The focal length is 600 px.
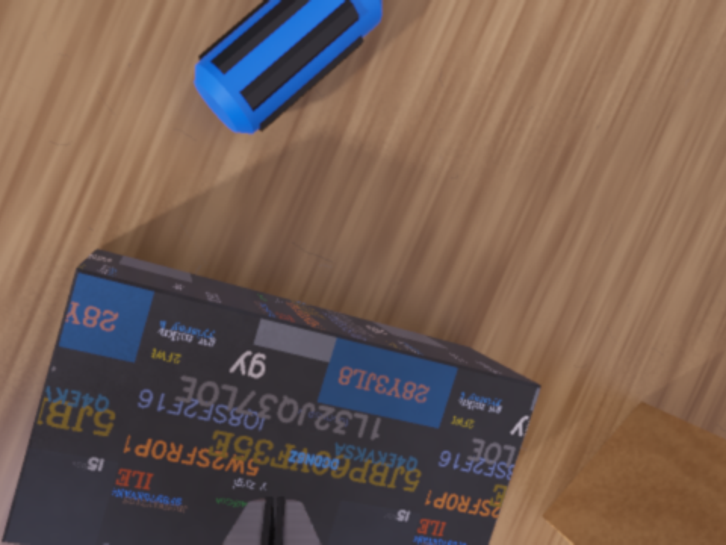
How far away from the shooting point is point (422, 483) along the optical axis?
0.148m

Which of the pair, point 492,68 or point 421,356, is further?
point 492,68

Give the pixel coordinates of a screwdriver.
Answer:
(279, 56)

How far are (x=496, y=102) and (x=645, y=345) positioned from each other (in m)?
0.100

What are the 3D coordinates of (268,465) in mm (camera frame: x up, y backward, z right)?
(-44, -134, -21)

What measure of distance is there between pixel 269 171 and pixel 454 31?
68 millimetres

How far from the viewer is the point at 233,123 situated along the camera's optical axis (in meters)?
0.143

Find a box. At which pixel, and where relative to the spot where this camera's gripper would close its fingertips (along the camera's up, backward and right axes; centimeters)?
(257, 418), offset (1.7, -0.9, -0.5)

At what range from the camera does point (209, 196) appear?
0.160m

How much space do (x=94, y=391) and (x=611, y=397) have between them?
6.68 inches

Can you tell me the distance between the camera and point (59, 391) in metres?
0.118

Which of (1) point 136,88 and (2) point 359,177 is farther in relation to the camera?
(2) point 359,177

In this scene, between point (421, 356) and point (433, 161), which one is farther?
point (433, 161)

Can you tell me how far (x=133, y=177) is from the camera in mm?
153

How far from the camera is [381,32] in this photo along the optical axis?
0.169m

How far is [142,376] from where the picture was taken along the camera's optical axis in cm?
12.3

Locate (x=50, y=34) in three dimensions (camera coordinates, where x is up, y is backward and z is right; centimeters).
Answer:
(5.9, -14.3, -7.7)

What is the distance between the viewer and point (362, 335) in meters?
0.145

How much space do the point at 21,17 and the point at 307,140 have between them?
0.077 metres
